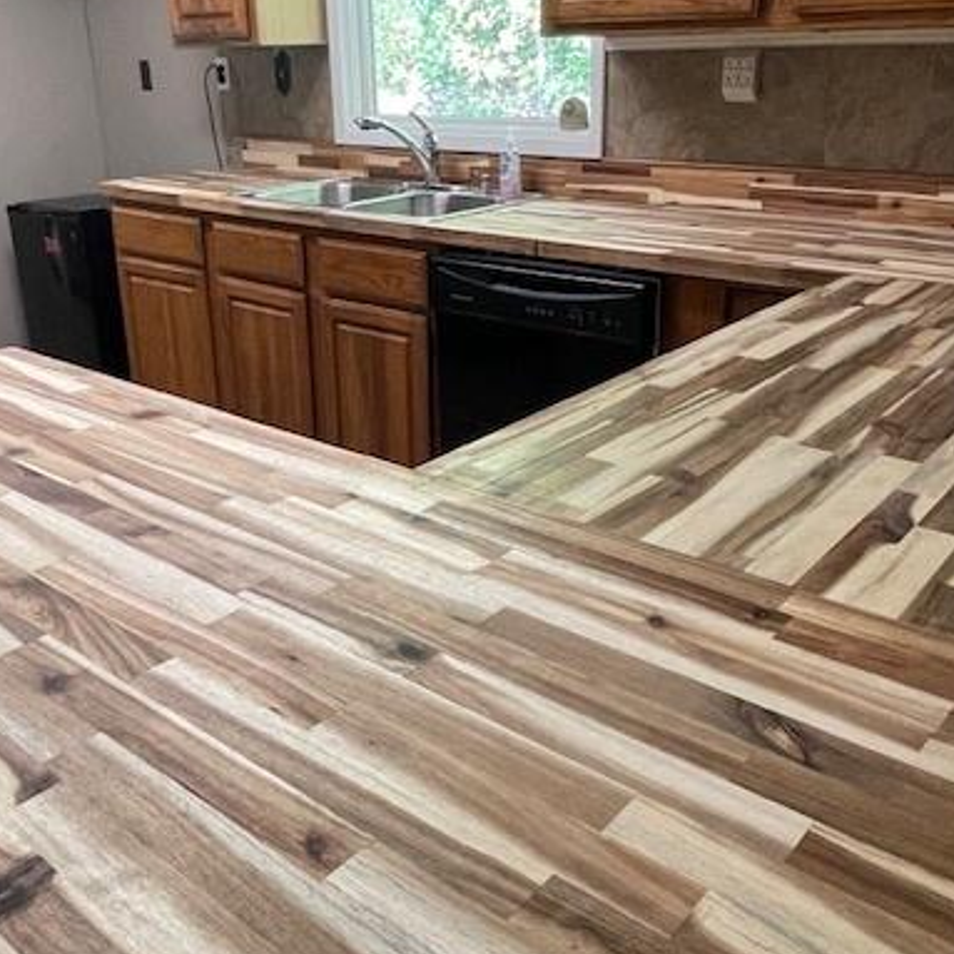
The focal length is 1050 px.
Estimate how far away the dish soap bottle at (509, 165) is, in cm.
317.6
